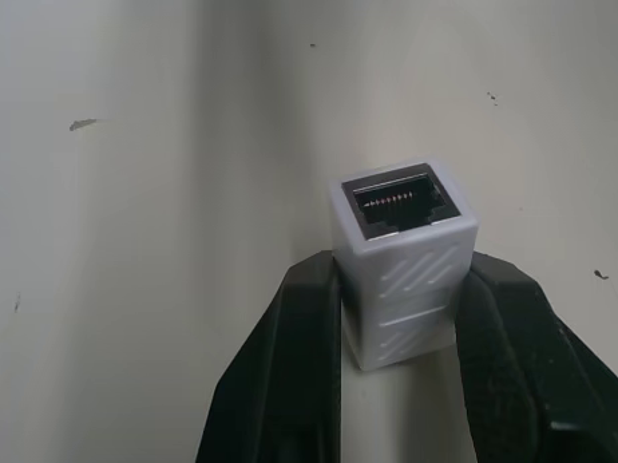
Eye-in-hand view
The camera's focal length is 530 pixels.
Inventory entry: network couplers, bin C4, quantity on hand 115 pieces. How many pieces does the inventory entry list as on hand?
The entry lists 115 pieces on hand.
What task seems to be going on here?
A gripper seems to be picking up or placing a small part on a pale surface.
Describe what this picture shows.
Two dark gripper fingers are around a small white plastic block with a network-style socket, above a pale surface with a few dark marks.
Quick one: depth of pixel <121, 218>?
12 cm
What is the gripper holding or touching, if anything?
A white plastic coupler with a socket
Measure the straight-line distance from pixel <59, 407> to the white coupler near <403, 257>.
7 cm
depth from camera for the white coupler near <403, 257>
8 cm
